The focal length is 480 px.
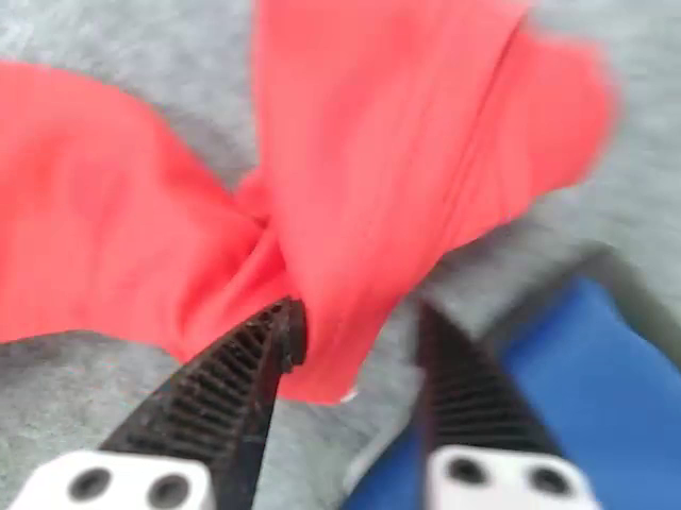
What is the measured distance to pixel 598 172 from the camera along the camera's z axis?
19.7 centimetres

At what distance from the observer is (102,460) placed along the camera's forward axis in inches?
2.97

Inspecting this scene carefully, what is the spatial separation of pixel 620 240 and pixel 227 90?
0.564ft

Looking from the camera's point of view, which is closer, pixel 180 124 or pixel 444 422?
pixel 444 422

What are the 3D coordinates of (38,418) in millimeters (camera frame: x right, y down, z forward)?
(-124, 71, 203)

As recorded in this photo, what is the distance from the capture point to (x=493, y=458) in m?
0.08

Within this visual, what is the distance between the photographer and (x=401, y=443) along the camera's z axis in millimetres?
193

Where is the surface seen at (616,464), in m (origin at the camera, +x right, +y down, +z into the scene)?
(0.099, 0.076, 0.170)

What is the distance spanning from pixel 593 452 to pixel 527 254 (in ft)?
0.25

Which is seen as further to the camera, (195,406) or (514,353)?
(514,353)

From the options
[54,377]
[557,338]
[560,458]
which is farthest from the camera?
[54,377]

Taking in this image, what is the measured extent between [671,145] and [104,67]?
0.22 meters

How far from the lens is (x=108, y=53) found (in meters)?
0.17

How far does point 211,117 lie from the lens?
0.580 feet

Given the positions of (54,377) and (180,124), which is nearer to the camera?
(180,124)

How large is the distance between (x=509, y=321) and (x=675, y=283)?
0.301 feet

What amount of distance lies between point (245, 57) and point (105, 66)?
4.8cm

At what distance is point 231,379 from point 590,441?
13.4 centimetres

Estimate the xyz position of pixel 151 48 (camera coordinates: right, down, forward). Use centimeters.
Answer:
(-6.4, -7.0, 16.9)

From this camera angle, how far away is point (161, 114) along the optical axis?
17.6 cm

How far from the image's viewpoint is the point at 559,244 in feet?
0.67

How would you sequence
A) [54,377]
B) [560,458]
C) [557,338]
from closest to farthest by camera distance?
[560,458]
[557,338]
[54,377]

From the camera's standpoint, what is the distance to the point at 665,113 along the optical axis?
192mm
